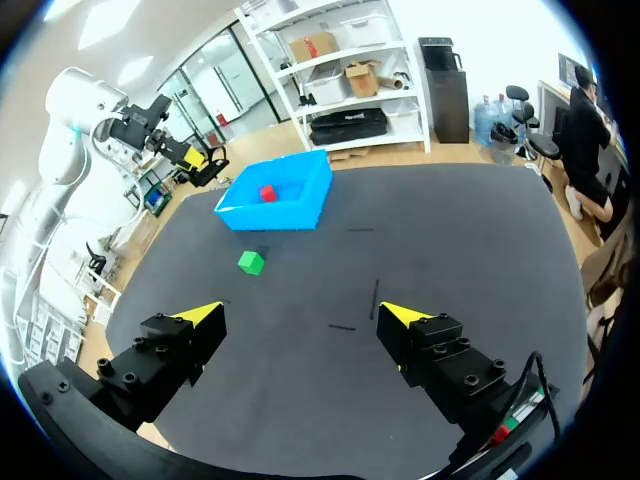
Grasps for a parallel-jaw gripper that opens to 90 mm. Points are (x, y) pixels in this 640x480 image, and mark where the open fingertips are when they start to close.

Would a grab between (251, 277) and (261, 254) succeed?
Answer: Yes

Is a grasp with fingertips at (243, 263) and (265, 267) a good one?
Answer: Yes

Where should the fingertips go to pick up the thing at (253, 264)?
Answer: [[246, 277], [263, 254]]

